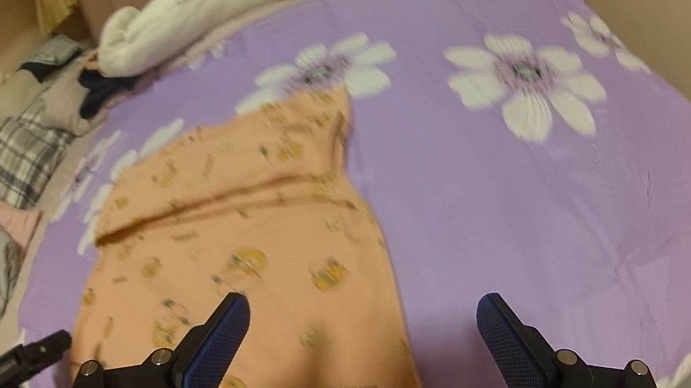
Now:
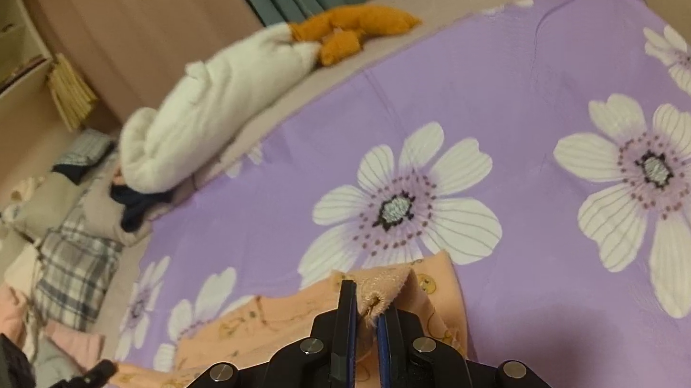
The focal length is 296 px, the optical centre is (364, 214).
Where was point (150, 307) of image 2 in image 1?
[95, 168]
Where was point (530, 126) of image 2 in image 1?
[433, 40]
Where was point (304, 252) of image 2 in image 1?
[242, 101]
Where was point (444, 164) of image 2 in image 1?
[361, 55]
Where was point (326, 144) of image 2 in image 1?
[277, 43]
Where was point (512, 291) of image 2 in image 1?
[387, 108]
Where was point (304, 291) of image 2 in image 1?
[237, 119]
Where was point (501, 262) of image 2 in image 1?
[384, 95]
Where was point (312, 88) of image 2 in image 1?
[276, 6]
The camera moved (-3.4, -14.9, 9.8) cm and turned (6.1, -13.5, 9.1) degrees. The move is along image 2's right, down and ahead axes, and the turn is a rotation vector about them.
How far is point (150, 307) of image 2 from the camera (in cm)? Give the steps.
Same point in image 1: (95, 168)
Lens distortion: too large to triangulate
Depth ≈ 45.0 cm
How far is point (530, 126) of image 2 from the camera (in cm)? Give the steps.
Same point in image 1: (433, 40)
Lens distortion: too large to triangulate
Depth ≈ 29.5 cm
